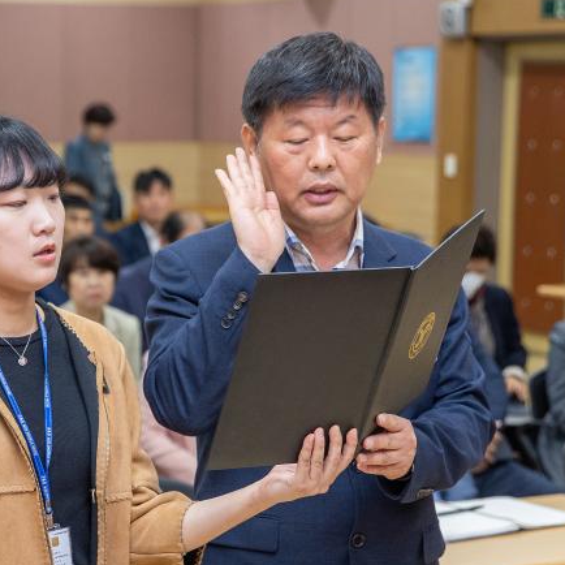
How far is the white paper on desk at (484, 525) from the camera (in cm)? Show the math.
Endpoints: (443, 538), (518, 526)
Actual size ≈ 18.0 cm
Apparent size = √((518 - 443)² + (538 - 526)²) = 76 px
Focal length ≈ 1510 px
Distance from the camera = focal length × actual size / apparent size = 1510 × 18.0 / 76 = 357.6 cm
